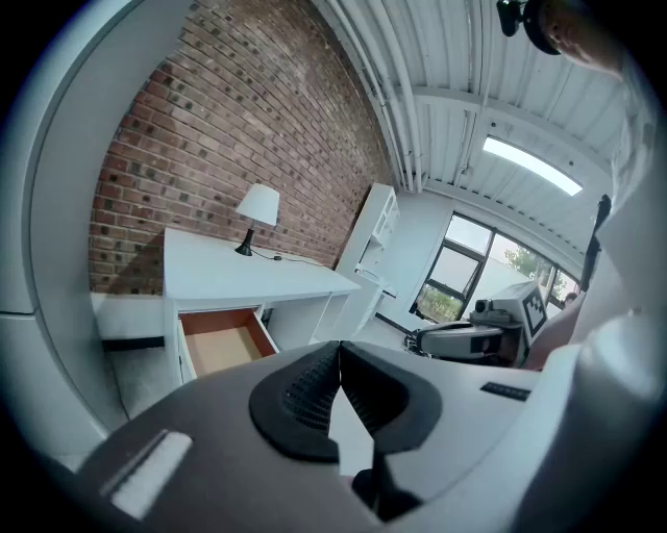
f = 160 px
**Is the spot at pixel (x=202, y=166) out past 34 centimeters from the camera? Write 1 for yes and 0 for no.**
1

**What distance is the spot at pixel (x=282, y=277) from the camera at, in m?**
0.724 meters

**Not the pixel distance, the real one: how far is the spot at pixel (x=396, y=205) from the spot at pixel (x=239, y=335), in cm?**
236.3 centimeters

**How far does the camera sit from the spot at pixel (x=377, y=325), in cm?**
251.3 centimeters

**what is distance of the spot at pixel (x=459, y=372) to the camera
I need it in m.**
0.048 meters

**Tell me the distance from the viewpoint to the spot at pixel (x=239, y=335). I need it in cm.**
54.8 centimeters

